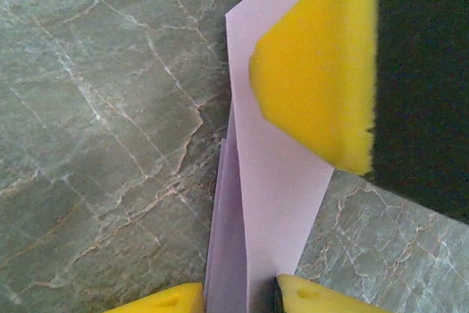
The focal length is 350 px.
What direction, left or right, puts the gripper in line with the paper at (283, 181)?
right
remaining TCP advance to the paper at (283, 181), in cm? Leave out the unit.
2.5
